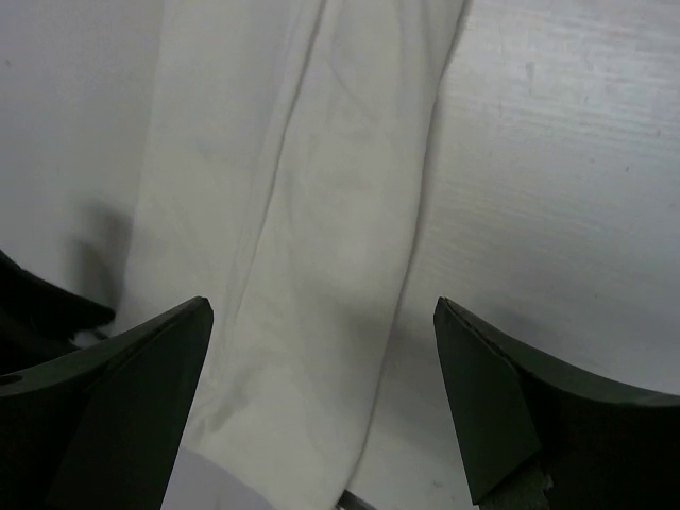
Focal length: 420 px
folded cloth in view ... Yep
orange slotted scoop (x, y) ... Not in view
